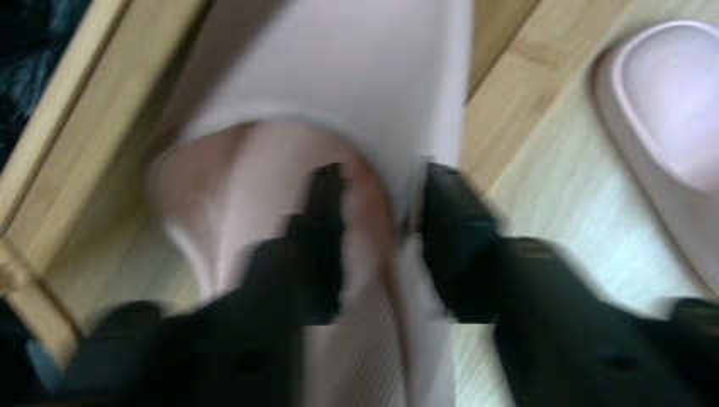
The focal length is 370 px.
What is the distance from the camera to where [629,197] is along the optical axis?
0.283 meters

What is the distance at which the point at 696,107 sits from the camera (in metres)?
0.274

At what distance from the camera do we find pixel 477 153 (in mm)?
317

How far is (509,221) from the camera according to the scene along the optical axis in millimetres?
307

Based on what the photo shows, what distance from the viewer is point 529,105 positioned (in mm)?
307

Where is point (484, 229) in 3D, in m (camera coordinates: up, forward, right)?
(-0.006, 0.081, 0.028)

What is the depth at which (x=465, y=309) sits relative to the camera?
0.089m

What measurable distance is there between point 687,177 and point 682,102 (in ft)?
0.187

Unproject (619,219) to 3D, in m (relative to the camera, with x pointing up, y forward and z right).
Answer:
(-0.013, 0.284, 0.205)

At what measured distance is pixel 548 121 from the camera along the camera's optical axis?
30.3cm

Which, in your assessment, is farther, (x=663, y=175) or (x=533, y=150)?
(x=533, y=150)

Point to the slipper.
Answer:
(339, 70)

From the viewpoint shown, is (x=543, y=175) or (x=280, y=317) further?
(x=543, y=175)

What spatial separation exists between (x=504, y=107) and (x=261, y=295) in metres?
0.300

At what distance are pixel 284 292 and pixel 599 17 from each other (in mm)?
352

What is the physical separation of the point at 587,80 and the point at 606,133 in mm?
46

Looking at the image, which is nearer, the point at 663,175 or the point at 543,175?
the point at 663,175

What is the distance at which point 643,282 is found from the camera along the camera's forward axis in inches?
10.91
